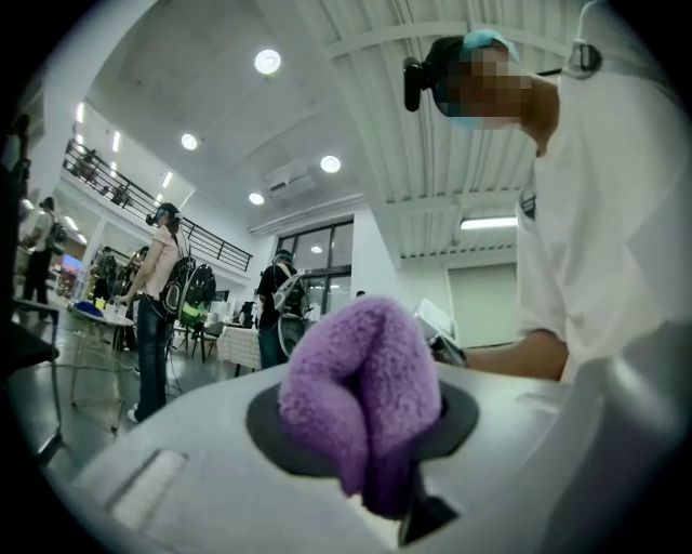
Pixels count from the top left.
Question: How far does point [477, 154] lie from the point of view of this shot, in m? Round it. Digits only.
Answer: 1.36

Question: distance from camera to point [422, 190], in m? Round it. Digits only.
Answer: 2.03

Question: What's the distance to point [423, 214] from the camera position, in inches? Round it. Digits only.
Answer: 98

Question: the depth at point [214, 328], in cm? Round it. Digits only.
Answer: 267

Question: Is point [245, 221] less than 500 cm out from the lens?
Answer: Nope

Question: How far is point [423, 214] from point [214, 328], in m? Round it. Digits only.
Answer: 4.52

